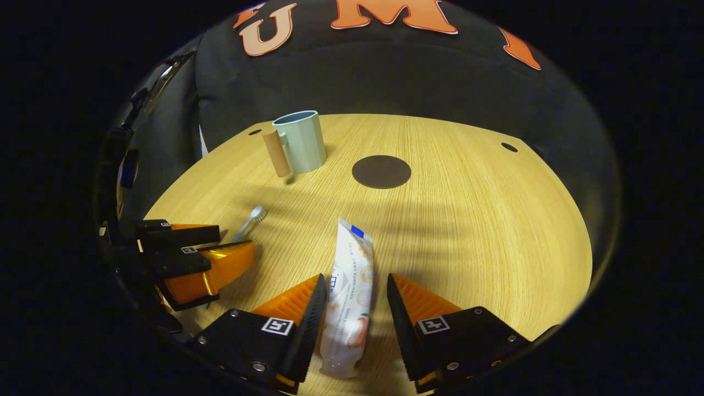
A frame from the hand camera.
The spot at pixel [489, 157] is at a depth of 27 cm.
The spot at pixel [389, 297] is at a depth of 12 cm.
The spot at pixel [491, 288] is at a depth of 11 cm.
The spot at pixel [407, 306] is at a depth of 9 cm.
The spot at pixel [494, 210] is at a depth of 18 cm.
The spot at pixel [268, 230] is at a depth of 19 cm.
